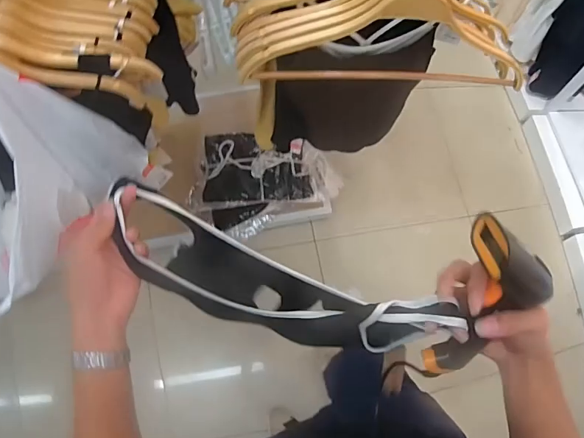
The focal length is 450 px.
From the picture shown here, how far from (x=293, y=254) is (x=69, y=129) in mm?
980

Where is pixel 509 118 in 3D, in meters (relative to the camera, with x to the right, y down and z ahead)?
(0.840, -0.412, 1.598)

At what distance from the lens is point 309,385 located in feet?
4.307

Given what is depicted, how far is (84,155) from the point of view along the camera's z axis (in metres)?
0.574

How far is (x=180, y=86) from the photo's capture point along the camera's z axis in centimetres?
84.5

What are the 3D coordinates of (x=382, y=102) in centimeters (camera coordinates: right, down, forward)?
(16.5, -22.1, 81.9)

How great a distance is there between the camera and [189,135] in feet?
4.439

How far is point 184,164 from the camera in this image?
55.10 inches

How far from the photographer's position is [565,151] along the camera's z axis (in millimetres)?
1477

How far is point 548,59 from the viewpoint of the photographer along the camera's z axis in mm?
1399

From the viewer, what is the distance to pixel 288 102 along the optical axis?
810 mm

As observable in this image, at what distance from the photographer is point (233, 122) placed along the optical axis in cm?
155.5

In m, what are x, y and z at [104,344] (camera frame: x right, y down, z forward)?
(-0.186, 0.117, 0.402)
